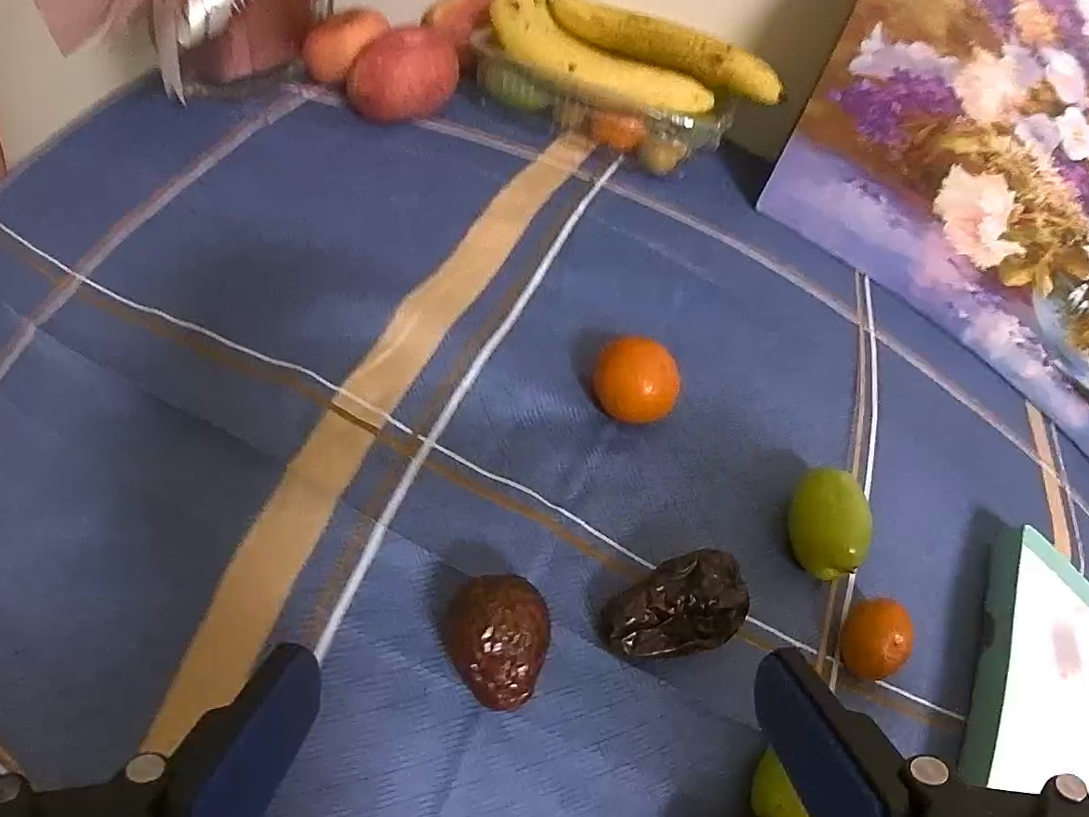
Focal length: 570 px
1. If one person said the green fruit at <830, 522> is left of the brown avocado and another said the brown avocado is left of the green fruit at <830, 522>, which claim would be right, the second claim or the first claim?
the second claim
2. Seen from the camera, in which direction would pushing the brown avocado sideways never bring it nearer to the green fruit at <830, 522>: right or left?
left
